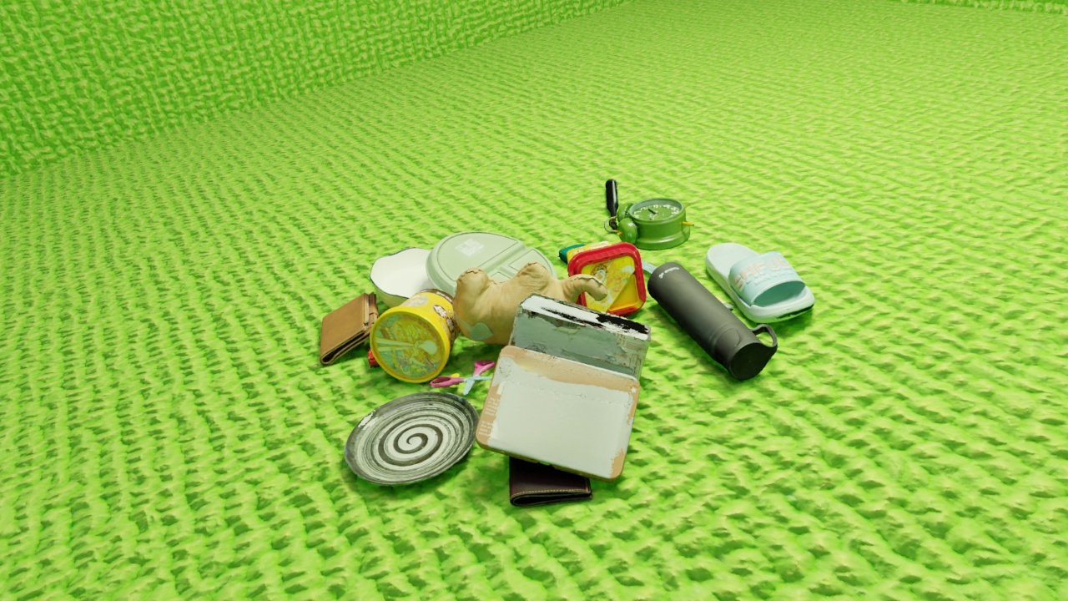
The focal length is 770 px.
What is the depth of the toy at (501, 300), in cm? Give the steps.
Edges: (453, 308), (608, 292)
True size across the view ≈ 22.9 cm
Size in the image = sqrt((608 - 453)^2 + (308 - 292)^2) = 156 px
Distance from the camera = focal length * true size / size in the image = 770 * 22.9 / 156 = 113.0 cm
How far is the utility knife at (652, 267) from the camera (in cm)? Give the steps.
Edges: (641, 263), (732, 309)
True size across the view ≈ 16.4 cm
Size in the image = sqrt((732 - 641)^2 + (309 - 263)^2) = 102 px
Distance from the camera = focal length * true size / size in the image = 770 * 16.4 / 102 = 123.8 cm
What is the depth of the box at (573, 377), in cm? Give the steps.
Edges: (581, 305), (540, 463)
True size across the view ≈ 20.5 cm
Size in the image = sqrt((581 - 540)^2 + (463 - 305)^2) = 163 px
Distance from the camera = focal length * true size / size in the image = 770 * 20.5 / 163 = 96.8 cm
